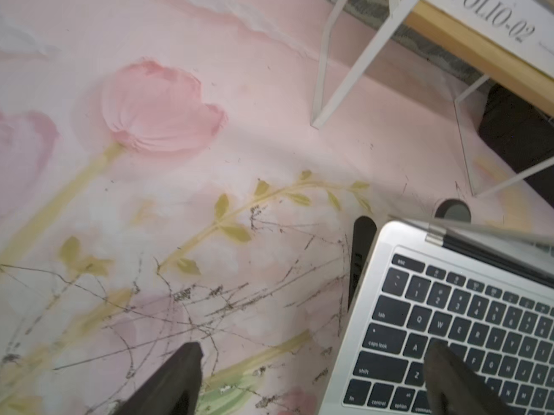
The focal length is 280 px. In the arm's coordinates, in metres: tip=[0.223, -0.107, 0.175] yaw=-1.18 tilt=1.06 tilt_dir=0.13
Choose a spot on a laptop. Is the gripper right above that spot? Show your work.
Laptop: at (534, 305)
Where the gripper would land: (229, 367)
Gap right in the picture ≈ 0.214 m
Gap up in the picture ≈ 0.038 m
Picture right, in the arm's axes = (cos(yaw), sin(yaw)) = (cos(-1.18), sin(-1.18)) = (0.381, -0.925)
Picture up, in the arm's axes = (-sin(yaw), cos(yaw)) = (0.925, 0.381)
Move = gap right × picture right + gap up × picture up = 0.214 × (0.381, -0.925) + 0.038 × (0.925, 0.381) = (0.117, -0.183) m
Target = tip + move = (0.223, -0.107) + (0.117, -0.183) = (0.340, -0.290) m
Length of the move = √(0.117² + (-0.183)²) = 0.217 m
Lined up (within 0.02 m)? 0.217 ≥ 0.02, so no
